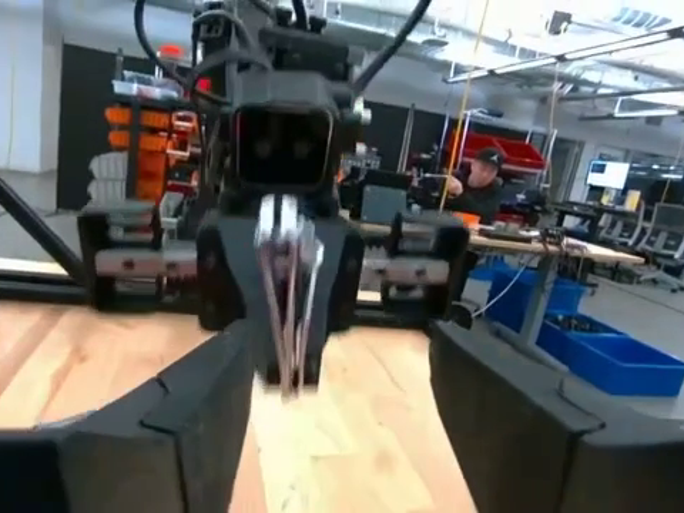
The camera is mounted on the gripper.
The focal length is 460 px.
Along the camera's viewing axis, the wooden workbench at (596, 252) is 271.4 centimetres out.
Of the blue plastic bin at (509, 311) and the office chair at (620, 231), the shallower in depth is the blue plastic bin.
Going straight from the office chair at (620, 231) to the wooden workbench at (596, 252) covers 291.8 centimetres.
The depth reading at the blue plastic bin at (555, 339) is 295.9 centimetres.
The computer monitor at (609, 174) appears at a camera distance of 504.4 centimetres.
